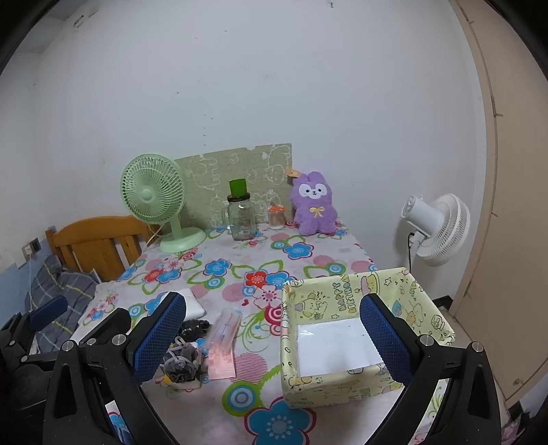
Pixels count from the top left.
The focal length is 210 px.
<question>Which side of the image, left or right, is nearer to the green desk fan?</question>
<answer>left</answer>
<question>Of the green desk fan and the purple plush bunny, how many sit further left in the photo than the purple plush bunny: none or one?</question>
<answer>one</answer>
